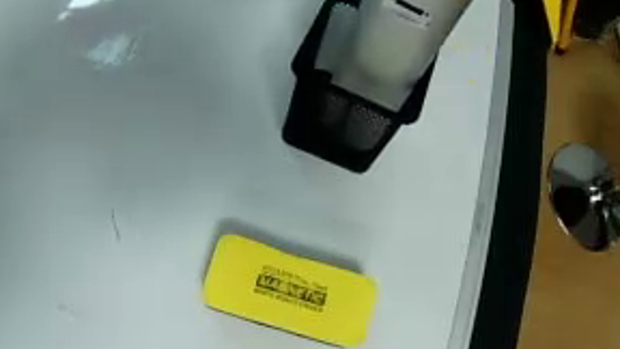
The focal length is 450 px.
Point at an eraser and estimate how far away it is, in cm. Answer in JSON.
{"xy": [291, 289], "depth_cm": 28.7}
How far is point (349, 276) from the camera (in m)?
0.298
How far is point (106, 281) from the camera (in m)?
0.284
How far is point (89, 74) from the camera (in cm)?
31.5
